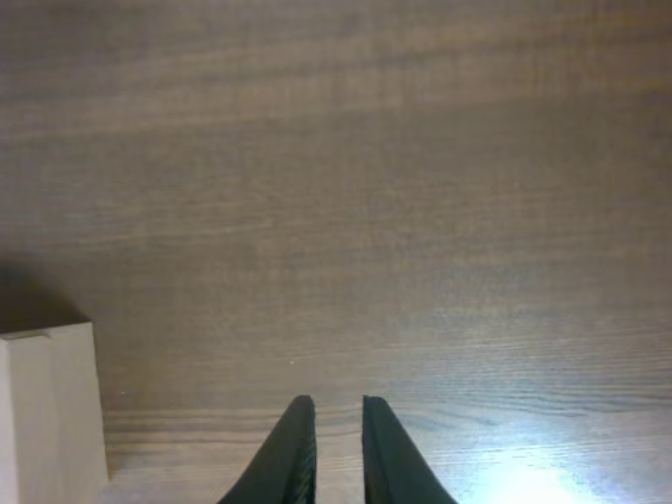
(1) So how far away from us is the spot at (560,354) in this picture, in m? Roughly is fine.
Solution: about 0.38 m
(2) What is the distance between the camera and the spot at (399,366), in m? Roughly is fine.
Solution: about 0.38 m
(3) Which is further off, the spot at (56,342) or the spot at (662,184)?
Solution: the spot at (662,184)
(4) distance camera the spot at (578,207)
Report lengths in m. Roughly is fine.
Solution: about 0.39 m
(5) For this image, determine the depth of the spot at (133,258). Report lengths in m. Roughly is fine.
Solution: about 0.38 m
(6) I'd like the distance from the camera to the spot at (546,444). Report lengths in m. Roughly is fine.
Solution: about 0.37 m
